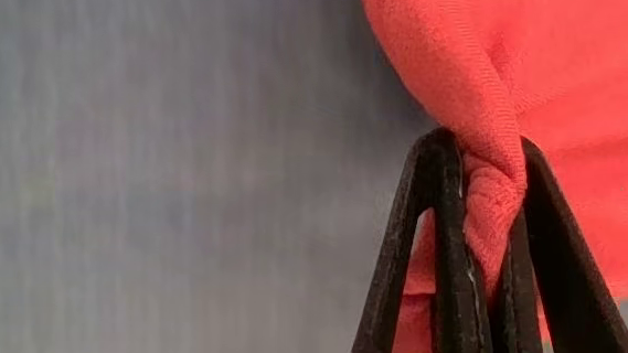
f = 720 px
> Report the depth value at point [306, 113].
166 millimeters
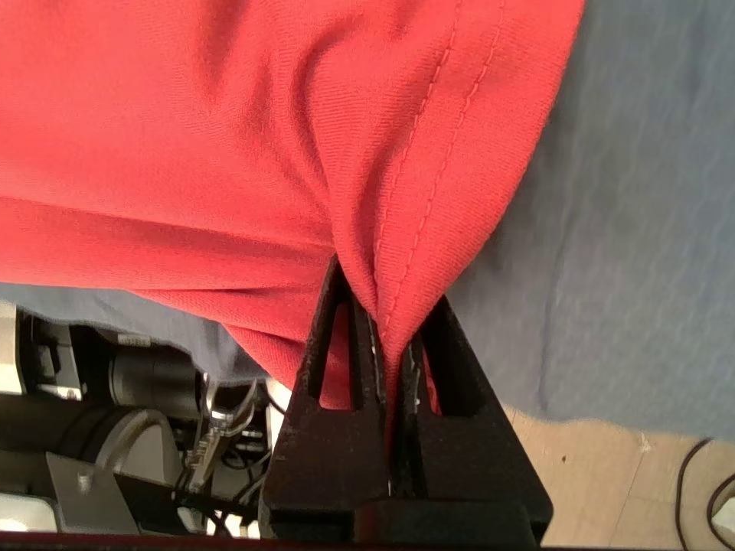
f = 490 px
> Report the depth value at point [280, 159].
108 millimeters
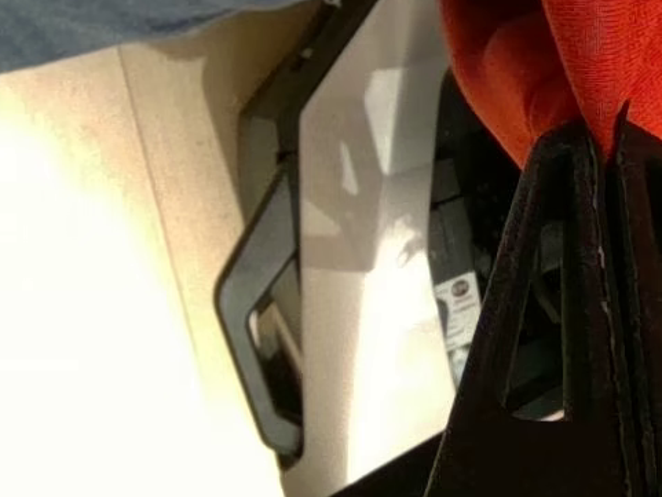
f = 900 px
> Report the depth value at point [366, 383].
633 millimeters
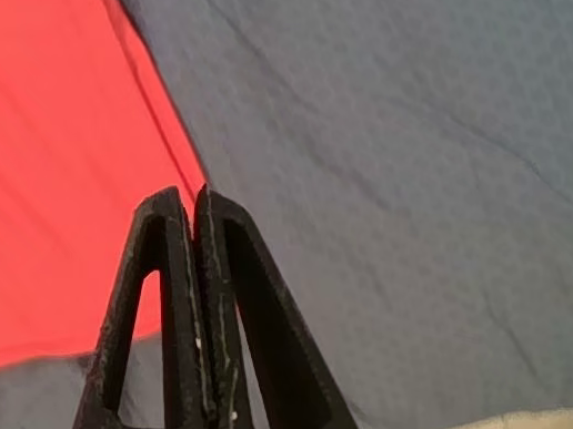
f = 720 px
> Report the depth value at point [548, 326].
320 millimeters
